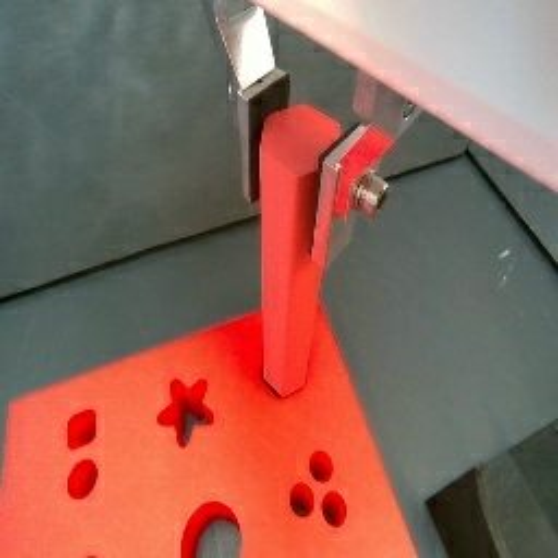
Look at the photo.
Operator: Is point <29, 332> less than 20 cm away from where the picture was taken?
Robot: no
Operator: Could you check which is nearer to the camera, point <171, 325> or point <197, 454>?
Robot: Should be point <197, 454>.
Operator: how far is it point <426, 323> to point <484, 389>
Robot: About 6.3 cm, straight-line.
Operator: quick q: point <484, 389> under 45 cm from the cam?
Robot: yes
